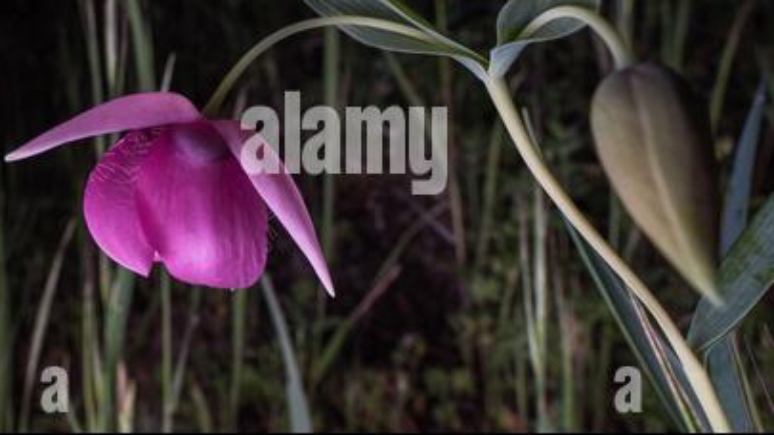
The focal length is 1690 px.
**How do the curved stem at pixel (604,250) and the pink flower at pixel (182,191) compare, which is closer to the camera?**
curved stem

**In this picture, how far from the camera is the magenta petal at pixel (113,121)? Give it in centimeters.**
16.8

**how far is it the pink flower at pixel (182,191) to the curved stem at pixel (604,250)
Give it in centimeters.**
4.9

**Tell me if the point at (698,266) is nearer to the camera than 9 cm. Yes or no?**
No

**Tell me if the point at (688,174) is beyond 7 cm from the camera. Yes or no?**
Yes

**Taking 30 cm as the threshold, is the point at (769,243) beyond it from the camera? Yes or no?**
No

